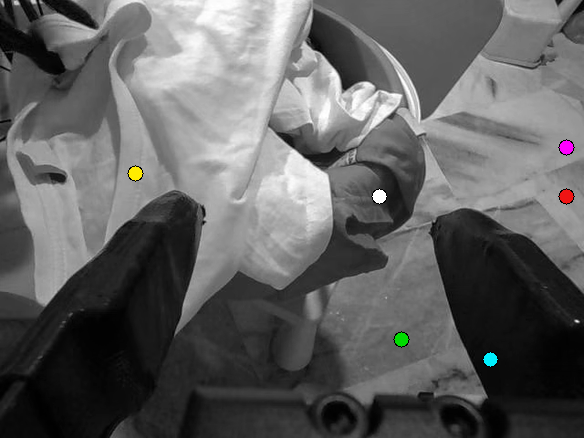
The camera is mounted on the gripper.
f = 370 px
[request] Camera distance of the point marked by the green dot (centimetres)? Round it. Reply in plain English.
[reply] 82 cm.
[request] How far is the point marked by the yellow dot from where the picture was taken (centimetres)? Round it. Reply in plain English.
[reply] 25 cm, roughly.
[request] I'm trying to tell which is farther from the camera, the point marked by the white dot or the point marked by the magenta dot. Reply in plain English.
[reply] The point marked by the magenta dot sits farther back.
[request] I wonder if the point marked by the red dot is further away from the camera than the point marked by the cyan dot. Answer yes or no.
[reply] Yes.
